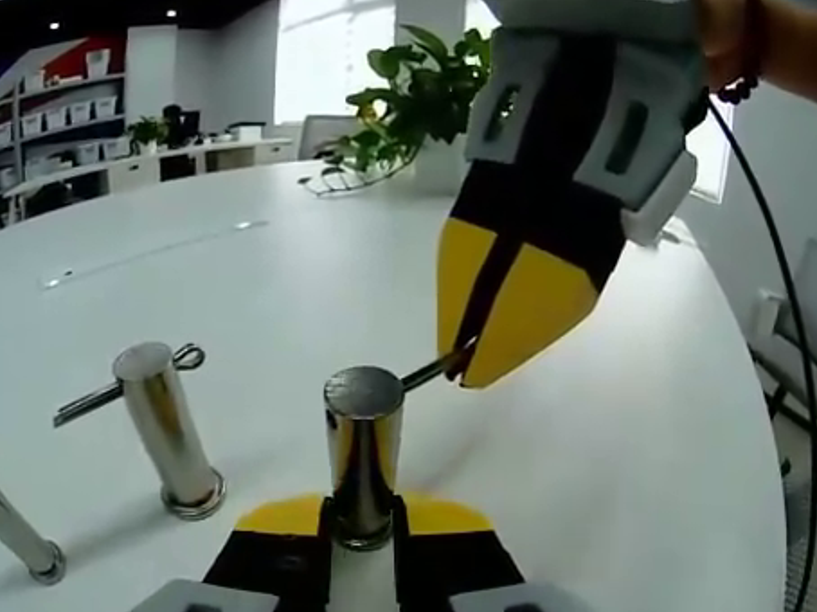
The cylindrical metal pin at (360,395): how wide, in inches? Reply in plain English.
The cylindrical metal pin at (360,395) measures 0.7 inches across.
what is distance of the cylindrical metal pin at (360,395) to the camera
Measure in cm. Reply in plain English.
The cylindrical metal pin at (360,395) sits 9.2 centimetres from the camera.
